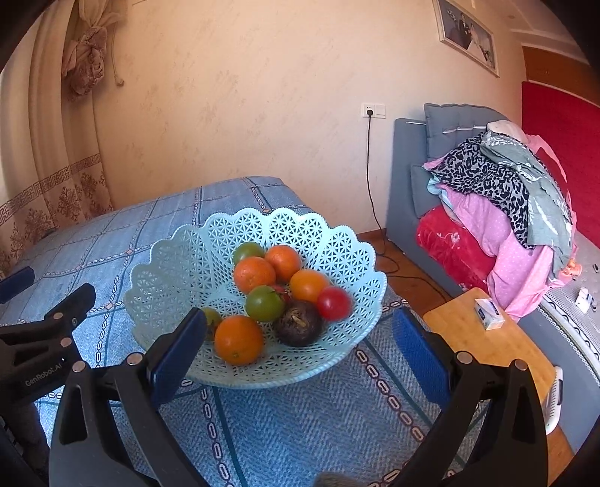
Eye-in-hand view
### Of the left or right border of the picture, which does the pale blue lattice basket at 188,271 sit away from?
right

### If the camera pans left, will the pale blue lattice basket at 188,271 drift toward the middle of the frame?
yes

